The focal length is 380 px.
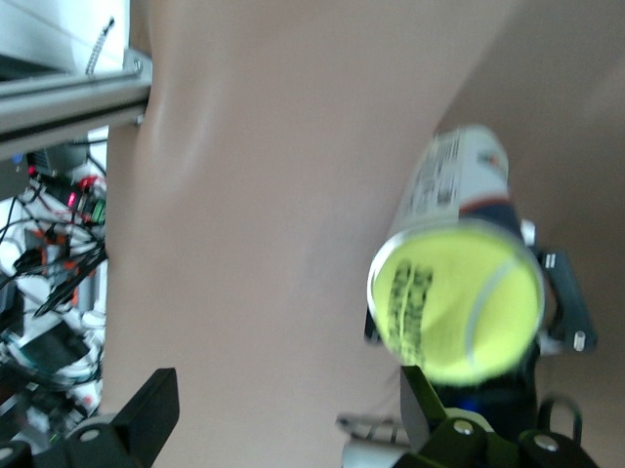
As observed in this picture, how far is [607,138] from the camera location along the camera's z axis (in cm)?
28.9

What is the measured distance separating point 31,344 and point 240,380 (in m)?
0.462

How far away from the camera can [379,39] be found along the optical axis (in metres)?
0.313

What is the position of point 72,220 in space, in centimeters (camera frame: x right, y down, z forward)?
(-35.9, -2.2, 55.5)

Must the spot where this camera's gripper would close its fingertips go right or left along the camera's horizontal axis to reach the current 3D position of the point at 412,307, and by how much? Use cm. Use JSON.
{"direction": "right", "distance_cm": 5.2}

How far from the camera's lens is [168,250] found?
1.689 ft

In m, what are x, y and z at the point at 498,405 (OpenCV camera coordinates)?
(0.106, 0.098, 0.216)

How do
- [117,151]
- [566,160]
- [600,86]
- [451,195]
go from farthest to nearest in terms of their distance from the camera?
[117,151] → [566,160] → [600,86] → [451,195]

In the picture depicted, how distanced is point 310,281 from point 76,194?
35.1cm

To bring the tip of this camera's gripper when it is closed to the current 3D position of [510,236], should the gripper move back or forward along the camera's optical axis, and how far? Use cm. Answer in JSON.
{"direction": "back", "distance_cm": 2.1}

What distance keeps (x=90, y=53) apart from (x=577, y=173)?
0.506 meters

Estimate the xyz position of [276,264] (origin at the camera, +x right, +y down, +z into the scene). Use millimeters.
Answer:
(-46, 35, 458)

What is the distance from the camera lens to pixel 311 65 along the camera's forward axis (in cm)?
34.0

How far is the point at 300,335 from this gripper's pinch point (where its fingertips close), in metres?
0.341

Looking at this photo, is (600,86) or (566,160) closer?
(600,86)

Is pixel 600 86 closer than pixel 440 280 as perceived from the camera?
No

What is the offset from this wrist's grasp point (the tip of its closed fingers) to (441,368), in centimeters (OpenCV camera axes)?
(6.7, -0.1, 0.3)

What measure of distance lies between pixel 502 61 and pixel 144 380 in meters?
0.742

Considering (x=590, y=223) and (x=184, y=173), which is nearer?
(x=590, y=223)

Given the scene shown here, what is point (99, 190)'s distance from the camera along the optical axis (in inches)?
20.54

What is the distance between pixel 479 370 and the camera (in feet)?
0.532

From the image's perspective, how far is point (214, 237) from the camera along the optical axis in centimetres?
47.4

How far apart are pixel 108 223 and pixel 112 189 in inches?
2.40

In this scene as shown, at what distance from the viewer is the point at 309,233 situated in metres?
0.422

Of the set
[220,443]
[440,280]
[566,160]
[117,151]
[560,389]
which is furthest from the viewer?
[220,443]

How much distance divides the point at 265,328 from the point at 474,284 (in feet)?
1.320

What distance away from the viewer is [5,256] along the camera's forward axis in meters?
0.663
